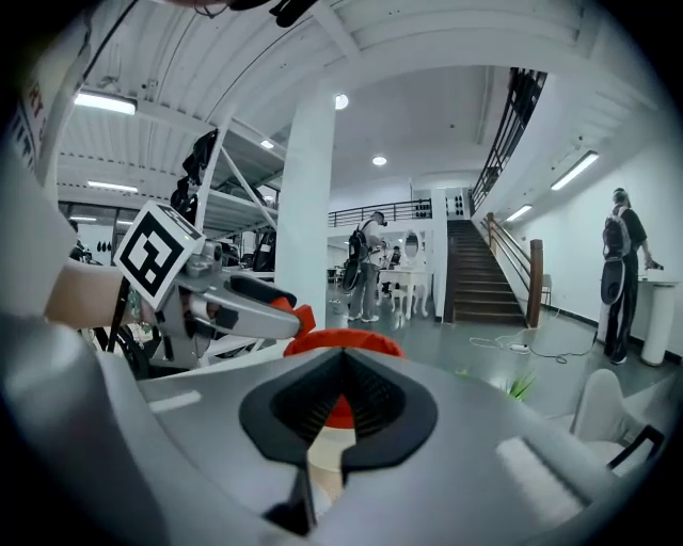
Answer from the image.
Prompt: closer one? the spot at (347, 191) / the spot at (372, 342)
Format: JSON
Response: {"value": "spot at (372, 342)"}

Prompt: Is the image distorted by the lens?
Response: Yes, strong fisheye distortion

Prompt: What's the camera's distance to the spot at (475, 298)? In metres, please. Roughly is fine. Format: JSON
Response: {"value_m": 2.3}

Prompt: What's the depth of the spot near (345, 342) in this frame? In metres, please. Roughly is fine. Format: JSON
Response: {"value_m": 0.3}

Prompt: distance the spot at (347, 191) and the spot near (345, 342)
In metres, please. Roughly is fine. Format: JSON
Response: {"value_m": 7.3}

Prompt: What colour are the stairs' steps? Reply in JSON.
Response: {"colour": "dark brown"}

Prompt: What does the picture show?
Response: A fisheye view from a gripper in a large white indoor space, with a red object near its fingers, a staircase, and people wearing backpacks in the background.

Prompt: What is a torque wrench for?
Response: It tightens a bolt or nut to a set torque.

